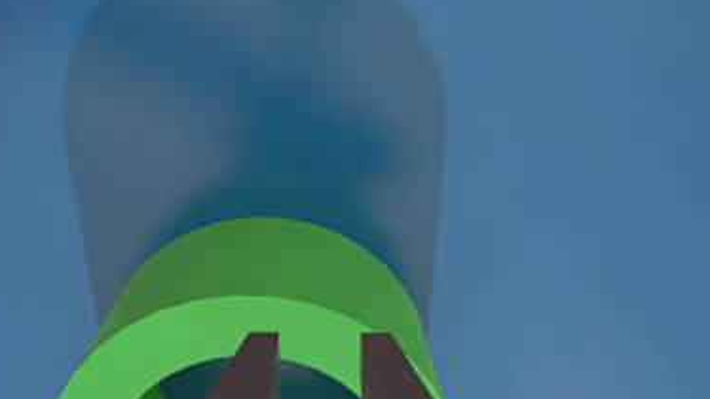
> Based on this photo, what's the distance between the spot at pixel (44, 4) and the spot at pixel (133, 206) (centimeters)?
6.5 cm.
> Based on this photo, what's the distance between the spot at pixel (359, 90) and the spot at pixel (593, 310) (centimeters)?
10.8 cm.
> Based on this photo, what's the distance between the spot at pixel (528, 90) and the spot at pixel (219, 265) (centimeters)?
10.3 cm.
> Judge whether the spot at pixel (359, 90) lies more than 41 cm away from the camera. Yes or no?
No.
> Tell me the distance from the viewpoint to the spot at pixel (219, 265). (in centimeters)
16.2 cm.
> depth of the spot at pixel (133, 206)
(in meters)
0.186 m.
